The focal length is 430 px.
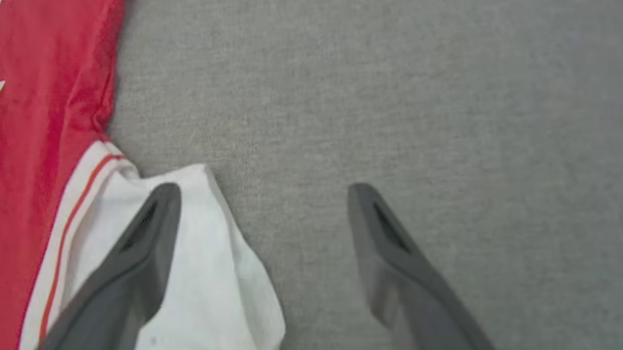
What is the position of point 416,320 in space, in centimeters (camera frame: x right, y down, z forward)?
(1.8, 2.5, 7.6)

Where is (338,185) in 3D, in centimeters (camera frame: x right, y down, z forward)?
(1.1, 0.4, 17.5)

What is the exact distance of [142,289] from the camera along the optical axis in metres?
0.079

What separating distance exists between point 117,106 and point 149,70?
0.078 feet

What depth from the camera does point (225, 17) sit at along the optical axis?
0.211m

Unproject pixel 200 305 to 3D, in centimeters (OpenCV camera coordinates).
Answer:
(-4.3, 5.1, 15.9)

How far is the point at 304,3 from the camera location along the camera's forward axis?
0.690ft

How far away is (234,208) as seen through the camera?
0.573 ft

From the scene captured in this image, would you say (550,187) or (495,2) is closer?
(550,187)

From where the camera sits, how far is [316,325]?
0.159 meters

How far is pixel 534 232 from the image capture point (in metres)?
0.161

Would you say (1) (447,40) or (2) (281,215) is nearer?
(2) (281,215)

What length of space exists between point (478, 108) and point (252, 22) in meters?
0.112

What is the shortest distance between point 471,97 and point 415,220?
0.190 feet

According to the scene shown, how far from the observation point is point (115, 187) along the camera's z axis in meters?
0.179

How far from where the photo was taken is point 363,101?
0.612 ft

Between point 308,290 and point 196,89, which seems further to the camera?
point 196,89

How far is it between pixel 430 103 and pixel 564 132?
0.051 metres

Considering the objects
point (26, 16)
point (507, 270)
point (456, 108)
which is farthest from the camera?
point (26, 16)

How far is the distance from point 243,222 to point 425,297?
0.106m

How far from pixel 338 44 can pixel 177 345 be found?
0.485 ft

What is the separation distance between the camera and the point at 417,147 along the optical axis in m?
0.177

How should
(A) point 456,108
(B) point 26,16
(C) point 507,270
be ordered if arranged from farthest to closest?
(B) point 26,16 > (A) point 456,108 > (C) point 507,270
